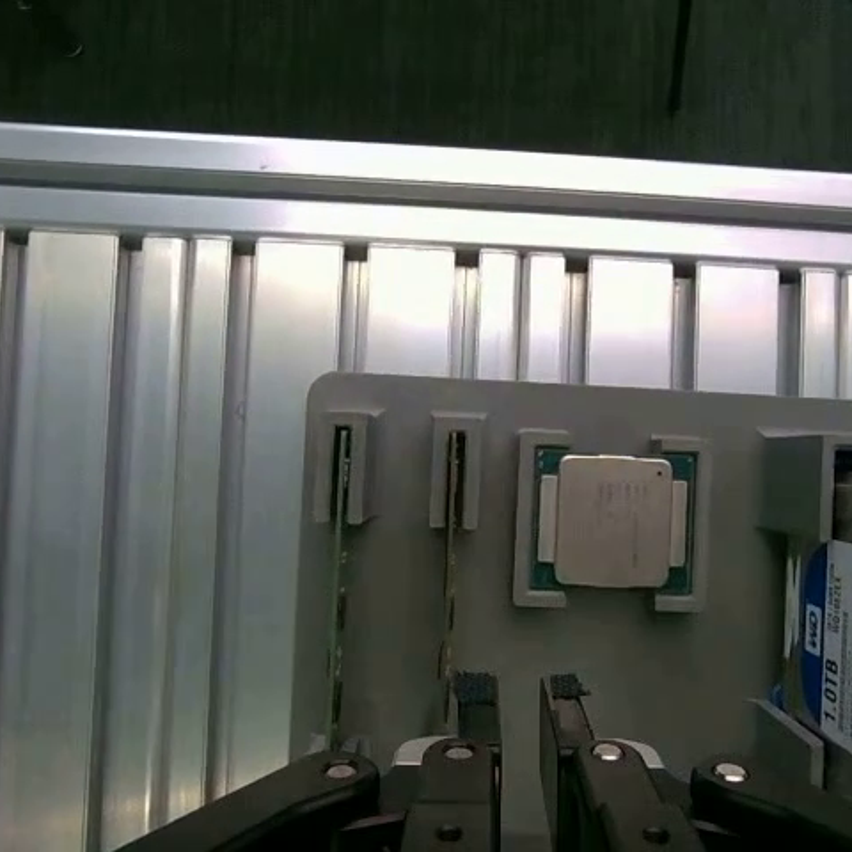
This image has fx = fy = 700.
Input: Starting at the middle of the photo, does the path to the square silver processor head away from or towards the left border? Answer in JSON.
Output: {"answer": "away from"}
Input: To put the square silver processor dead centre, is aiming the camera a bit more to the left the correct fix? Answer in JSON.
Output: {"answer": "no"}
